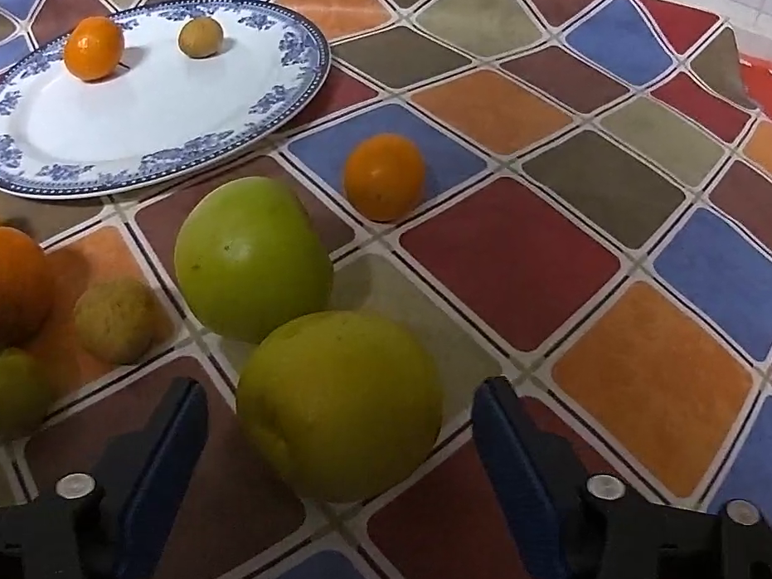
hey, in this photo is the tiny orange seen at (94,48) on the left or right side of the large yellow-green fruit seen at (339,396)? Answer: left
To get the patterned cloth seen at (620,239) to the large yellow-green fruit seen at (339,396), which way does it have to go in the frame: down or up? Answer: down
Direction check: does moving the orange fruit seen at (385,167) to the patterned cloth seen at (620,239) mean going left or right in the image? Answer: right
